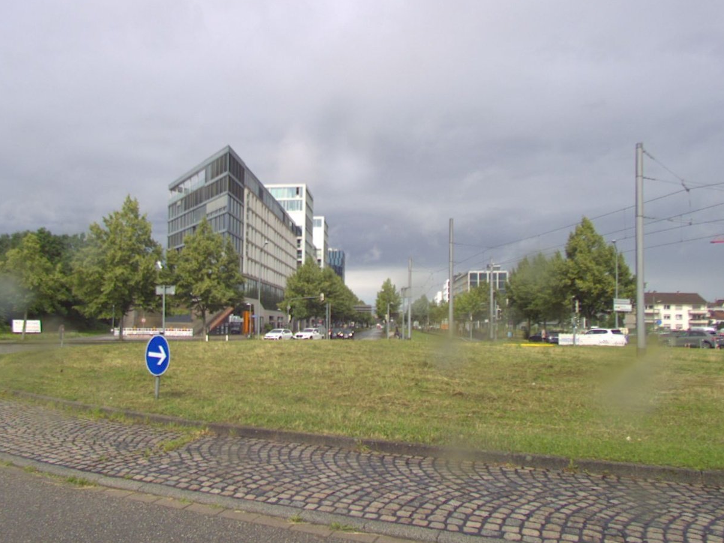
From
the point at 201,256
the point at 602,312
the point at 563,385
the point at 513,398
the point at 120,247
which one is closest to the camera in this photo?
the point at 513,398

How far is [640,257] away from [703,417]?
62.4 ft

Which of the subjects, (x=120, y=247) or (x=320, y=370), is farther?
(x=120, y=247)

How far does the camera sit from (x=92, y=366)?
46.7 feet

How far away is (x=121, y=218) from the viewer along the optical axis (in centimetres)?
5532

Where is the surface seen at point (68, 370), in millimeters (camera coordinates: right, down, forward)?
(-7025, 2302, 13607)

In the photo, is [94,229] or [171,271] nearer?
[94,229]

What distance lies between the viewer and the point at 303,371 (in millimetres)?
13164

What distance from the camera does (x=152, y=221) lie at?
187ft

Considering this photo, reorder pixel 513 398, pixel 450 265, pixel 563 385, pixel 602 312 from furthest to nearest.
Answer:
pixel 602 312, pixel 450 265, pixel 563 385, pixel 513 398

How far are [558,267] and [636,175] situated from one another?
51.0 metres

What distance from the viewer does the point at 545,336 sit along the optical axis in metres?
57.5

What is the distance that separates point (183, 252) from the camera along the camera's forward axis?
60.1 metres

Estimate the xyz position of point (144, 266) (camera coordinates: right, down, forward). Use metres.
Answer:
(-19.41, -0.42, 51.58)

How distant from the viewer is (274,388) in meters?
10.2

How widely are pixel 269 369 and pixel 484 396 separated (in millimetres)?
5545

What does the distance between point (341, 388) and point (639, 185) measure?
20226 millimetres

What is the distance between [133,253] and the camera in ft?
175

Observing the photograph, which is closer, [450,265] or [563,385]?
[563,385]

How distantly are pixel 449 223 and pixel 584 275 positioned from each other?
115 ft

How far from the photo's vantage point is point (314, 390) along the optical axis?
993 centimetres

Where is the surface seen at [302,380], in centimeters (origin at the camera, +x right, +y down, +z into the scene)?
(-117, 206, 1148)

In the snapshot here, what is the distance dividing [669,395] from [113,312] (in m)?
49.9
